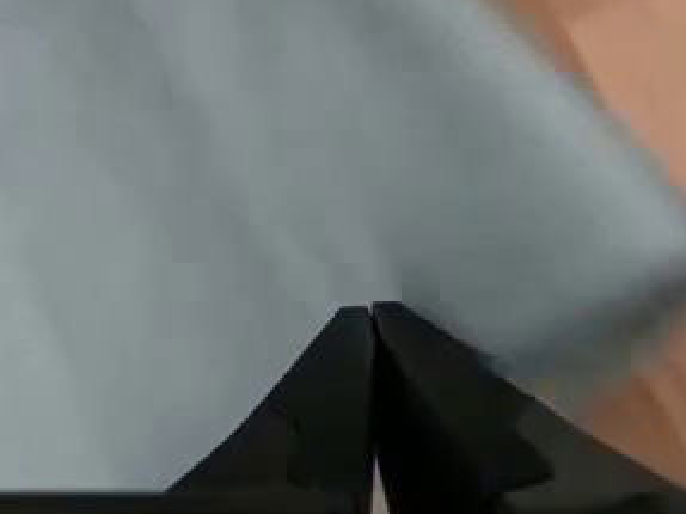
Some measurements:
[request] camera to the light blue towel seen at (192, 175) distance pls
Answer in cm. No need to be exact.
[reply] 15 cm
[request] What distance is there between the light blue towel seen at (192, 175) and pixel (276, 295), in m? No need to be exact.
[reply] 0.03 m
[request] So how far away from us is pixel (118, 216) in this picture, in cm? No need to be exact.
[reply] 15 cm
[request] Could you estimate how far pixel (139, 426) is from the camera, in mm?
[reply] 136 mm
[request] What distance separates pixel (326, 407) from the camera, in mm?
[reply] 74 mm
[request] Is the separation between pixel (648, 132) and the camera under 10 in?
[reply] Yes
